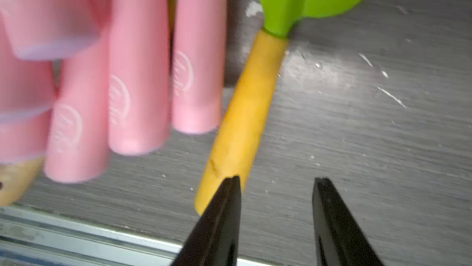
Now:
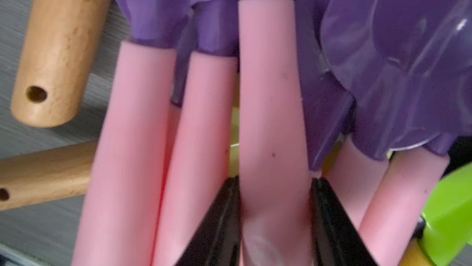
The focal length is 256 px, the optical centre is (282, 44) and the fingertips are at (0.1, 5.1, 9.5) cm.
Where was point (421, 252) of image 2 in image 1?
[261, 31]
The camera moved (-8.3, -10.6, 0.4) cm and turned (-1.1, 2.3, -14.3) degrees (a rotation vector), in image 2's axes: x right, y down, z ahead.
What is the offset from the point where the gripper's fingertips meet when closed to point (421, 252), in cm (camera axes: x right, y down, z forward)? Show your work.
Match in image 1: (261, 31)
Lens distortion: small
Corrected for the turn = (261, 31) rotated by (1.1, -2.3, 14.3) degrees = (255, 20)
Parallax in y = 20 − 252 = -232 px
Pixels from centre = 20 − 44 = -24 px
Depth = (focal length × move down − pixels from centre × move ahead) ÷ parallax = (256 × (-10.6) − (-24) × 0.4) ÷ (-232) = (-2713.6 − (-9.6)) ÷ (-232) = -2704 ÷ (-232) = 11.7 cm
Right of the camera ≈ 6.5 cm
Down from the camera ≈ 8.9 cm
Offset = (right, down, depth) − fingertips = (6.5, 8.9, 11.7) − (0.1, 5.1, 9.5) = (6.4, 3.8, 2.2) cm
Is that point where the fingertips would close? no
